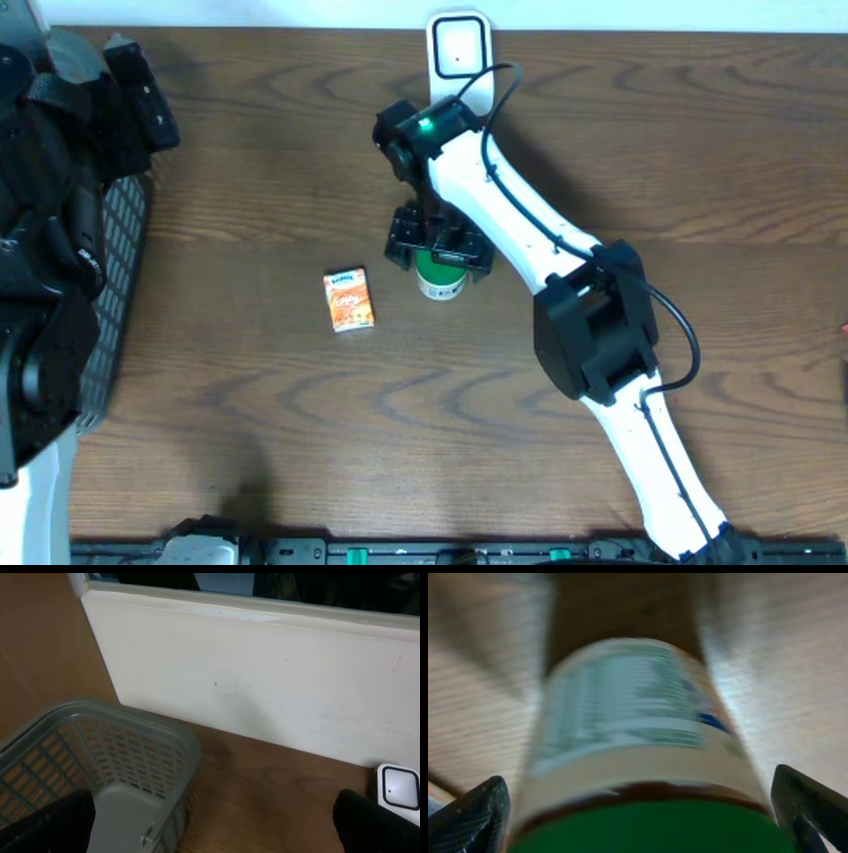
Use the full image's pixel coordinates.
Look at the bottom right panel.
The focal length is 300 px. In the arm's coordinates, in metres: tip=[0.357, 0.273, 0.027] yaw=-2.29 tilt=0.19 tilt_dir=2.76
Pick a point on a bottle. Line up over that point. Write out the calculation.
Bottle: at (636, 735)
Spot straight below the gripper: (628, 721)
Offset right in the image ≈ 0.000 m
Offset up in the image ≈ 0.038 m (measured in the arm's xy plane; from this camera angle, the point appears below the landing spot)
Image right, in the arm's axes = (cos(yaw), sin(yaw)) = (cos(-2.29), sin(-2.29)) = (-0.659, -0.752)
Image up, in the arm's axes = (-sin(yaw), cos(yaw)) = (0.752, -0.659)
Move = offset right * image right + offset up * image up = 0.000 * (-0.659, -0.752) + 0.038 * (0.752, -0.659) = (0.029, -0.025) m
New position = tip + move = (0.357, 0.273) + (0.029, -0.025) = (0.386, 0.248) m
Distance to move = sqrt(0.029^2 + (-0.025)^2) = 0.038 m
Lined up already (within 0.02 m)? 0.038 >= 0.02, so no
